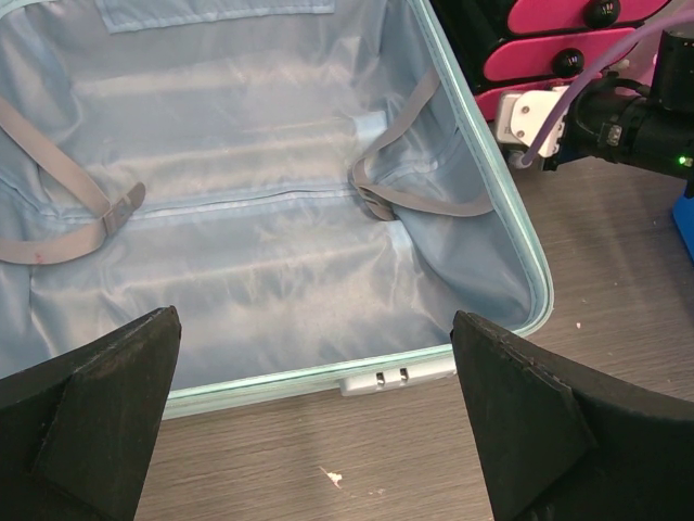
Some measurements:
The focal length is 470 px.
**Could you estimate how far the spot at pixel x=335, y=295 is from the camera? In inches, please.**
about 16.9 in

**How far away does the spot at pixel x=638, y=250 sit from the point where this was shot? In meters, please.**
about 0.519 m

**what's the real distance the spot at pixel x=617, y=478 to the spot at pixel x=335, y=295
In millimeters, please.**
about 364 mm

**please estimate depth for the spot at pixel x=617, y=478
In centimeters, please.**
about 6.8 cm

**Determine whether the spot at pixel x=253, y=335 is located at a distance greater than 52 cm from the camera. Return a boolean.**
false

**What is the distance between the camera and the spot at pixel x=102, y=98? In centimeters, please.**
about 50.5 cm

